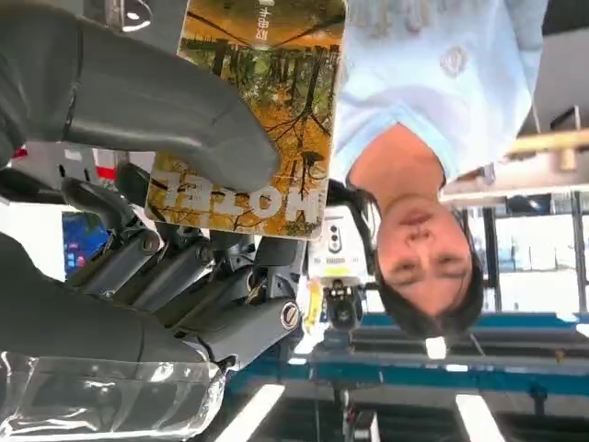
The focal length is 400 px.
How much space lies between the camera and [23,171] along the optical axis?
3.824ft

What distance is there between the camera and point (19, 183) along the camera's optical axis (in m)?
1.11

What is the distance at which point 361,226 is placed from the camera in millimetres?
1928

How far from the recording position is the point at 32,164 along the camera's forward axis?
1.17 meters

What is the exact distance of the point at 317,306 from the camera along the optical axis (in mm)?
1958

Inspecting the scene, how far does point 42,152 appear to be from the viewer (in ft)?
3.86

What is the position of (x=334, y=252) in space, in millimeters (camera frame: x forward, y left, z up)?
(1909, -185, -151)

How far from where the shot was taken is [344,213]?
191.5cm

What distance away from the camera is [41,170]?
1.16 m

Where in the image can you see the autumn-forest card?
(264, 110)
